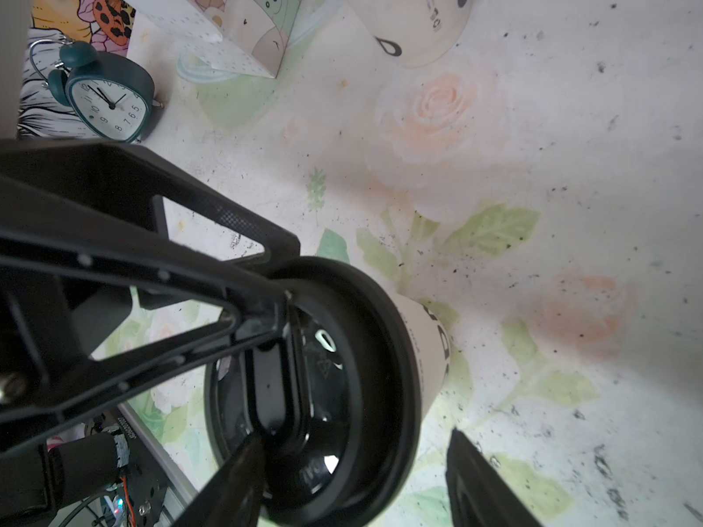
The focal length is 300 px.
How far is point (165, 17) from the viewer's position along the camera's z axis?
24.8 centimetres

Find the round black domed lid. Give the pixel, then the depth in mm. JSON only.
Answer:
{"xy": [354, 364], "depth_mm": 88}

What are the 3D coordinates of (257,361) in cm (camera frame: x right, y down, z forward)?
(-3.3, 3.2, 10.3)

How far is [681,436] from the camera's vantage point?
0.421 feet

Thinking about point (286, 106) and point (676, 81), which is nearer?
point (676, 81)

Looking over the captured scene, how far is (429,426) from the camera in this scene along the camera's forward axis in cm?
18.3

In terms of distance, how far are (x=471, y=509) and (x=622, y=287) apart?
0.447 feet

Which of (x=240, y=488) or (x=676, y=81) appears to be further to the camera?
(x=676, y=81)

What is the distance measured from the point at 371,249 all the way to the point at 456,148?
8.5cm

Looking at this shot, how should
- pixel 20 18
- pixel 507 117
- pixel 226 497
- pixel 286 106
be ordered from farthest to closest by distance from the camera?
pixel 286 106 → pixel 507 117 → pixel 20 18 → pixel 226 497

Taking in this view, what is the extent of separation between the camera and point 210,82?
0.34 metres

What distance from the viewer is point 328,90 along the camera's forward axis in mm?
254

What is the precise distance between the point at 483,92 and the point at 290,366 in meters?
0.19

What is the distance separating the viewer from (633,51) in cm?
15.3

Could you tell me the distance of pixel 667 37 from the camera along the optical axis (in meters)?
0.15

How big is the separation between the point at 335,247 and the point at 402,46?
0.435 ft

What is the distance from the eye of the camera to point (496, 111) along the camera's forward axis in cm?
18.4

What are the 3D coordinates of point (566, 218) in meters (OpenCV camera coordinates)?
(0.117, -0.023, 0.159)
